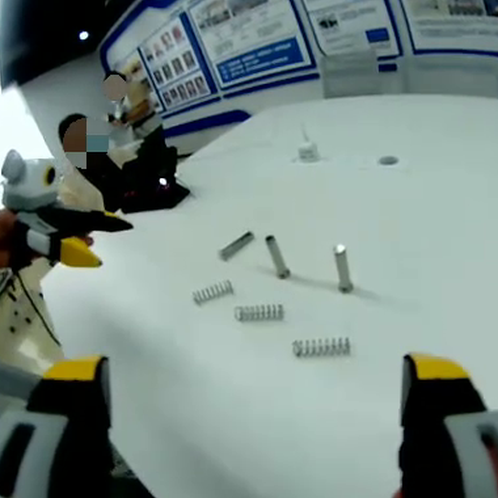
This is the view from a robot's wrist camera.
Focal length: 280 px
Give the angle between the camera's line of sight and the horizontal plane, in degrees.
36

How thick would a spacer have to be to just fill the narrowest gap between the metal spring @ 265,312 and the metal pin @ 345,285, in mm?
62

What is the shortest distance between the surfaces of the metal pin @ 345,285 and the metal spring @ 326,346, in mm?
60

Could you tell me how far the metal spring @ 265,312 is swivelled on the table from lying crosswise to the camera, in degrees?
10

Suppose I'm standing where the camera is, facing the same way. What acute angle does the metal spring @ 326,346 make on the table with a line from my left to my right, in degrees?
12

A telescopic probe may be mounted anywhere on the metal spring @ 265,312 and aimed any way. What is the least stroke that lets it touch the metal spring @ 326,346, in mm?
44

